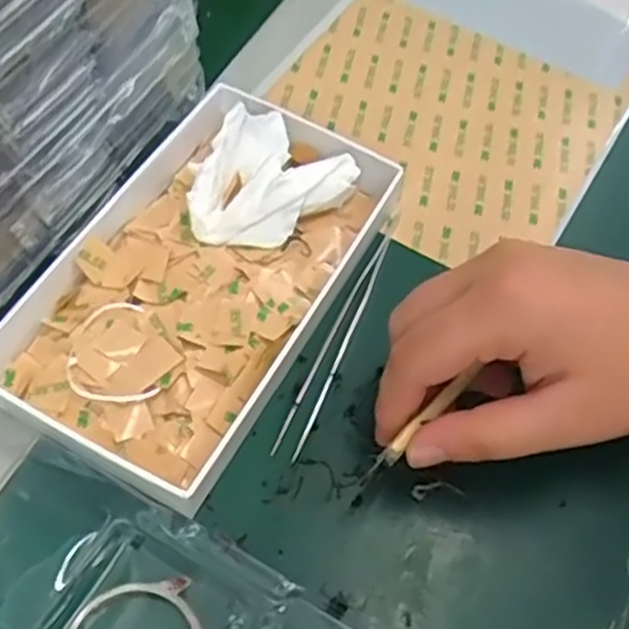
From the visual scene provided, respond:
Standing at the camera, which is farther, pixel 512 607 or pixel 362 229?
pixel 362 229

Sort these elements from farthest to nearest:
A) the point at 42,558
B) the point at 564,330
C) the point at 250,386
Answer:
the point at 250,386
the point at 42,558
the point at 564,330

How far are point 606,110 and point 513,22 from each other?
0.155 metres

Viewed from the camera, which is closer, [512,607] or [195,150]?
[512,607]

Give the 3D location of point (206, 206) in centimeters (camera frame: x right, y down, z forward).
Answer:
(-4.7, -4.7, 33.5)

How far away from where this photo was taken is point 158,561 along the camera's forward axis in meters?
0.273

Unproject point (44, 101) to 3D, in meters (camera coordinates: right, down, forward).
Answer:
(-0.098, -0.077, 0.284)

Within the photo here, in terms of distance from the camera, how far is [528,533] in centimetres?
28.4

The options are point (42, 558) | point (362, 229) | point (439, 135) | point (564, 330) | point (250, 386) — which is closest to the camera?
point (564, 330)

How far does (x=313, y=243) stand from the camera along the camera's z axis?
34.0 cm

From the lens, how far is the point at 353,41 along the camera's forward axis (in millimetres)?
421

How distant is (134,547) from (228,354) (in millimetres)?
80

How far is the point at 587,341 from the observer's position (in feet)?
0.815

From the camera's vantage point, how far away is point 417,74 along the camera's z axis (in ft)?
1.347

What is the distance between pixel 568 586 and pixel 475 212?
0.564 feet

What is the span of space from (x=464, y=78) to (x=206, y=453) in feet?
0.799

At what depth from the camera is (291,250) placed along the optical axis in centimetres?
33.7

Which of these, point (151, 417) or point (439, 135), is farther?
point (439, 135)

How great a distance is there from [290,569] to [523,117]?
0.846 feet

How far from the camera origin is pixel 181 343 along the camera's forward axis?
0.307 metres

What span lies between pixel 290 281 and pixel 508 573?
0.145m

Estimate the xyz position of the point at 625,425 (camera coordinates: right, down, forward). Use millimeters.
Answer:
(106, 38, 258)

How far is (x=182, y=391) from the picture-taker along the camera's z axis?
11.79 inches
